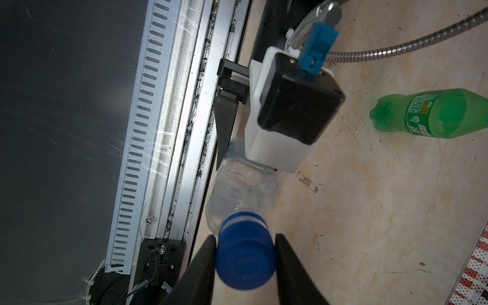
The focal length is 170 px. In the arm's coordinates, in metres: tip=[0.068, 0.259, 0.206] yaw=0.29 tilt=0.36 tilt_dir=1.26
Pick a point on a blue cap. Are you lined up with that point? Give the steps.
Blue cap: pixel (244, 259)
Spot straight below the gripper: (246, 247)
Gap right in the picture ≈ -0.003 m
Gap up in the picture ≈ 0.002 m
Picture right, in the arm's axes = (cos(yaw), sin(yaw)) = (cos(0.29), sin(0.29)) = (0.958, 0.286)
Picture up, in the arm's axes = (-sin(yaw), cos(yaw)) = (-0.286, 0.958)
Move = gap right × picture right + gap up × picture up = -0.003 × (0.958, 0.286) + 0.002 × (-0.286, 0.958) = (-0.003, 0.001) m
Goal = tip + move = (0.068, 0.259) + (-0.003, 0.001) = (0.065, 0.260) m
Length of the move = √((-0.003)² + 0.001²) = 0.003 m
Lined up (within 0.02 m)? 0.003 < 0.02, so yes
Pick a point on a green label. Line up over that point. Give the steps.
Green label: pixel (420, 116)
Spot straight below the gripper: (246, 247)
Gap right in the picture ≈ 0.270 m
Gap up in the picture ≈ 0.071 m
Picture right, in the arm's axes = (cos(yaw), sin(yaw)) = (cos(0.29), sin(0.29)) = (0.958, 0.286)
Picture up, in the arm's axes = (-sin(yaw), cos(yaw)) = (-0.286, 0.958)
Move = gap right × picture right + gap up × picture up = 0.270 × (0.958, 0.286) + 0.071 × (-0.286, 0.958) = (0.238, 0.145) m
Goal = tip + move = (0.068, 0.259) + (0.238, 0.145) = (0.306, 0.404) m
Length of the move = √(0.238² + 0.145²) = 0.279 m
Lined up before moving (within 0.02 m)? 0.279 ≥ 0.02, so no
